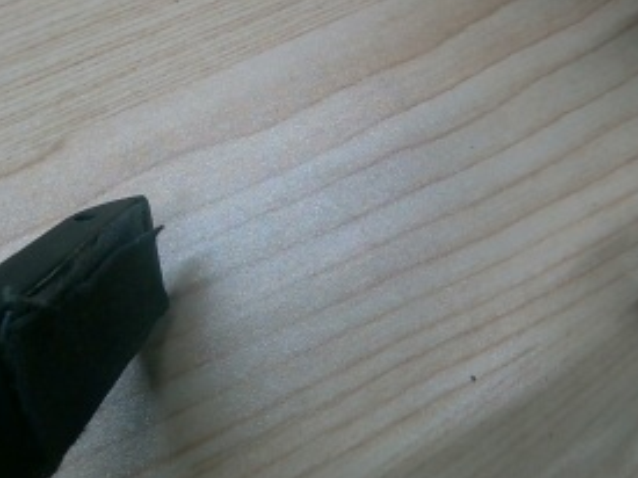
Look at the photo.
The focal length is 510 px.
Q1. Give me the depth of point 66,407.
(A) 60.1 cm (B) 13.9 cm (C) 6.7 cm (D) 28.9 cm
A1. C

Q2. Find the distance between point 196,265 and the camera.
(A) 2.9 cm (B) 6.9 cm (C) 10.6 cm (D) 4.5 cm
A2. C

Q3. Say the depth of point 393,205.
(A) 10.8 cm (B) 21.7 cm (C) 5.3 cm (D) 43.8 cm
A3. A

